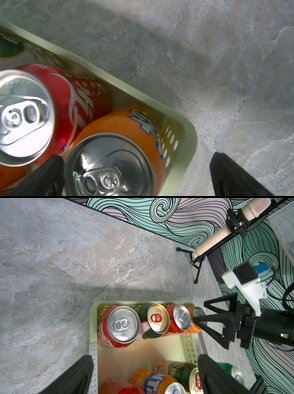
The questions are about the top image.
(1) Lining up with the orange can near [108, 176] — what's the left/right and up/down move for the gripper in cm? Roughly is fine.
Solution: left by 2 centimeters, up by 1 centimeter
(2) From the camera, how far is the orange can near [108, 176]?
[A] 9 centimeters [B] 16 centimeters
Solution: A
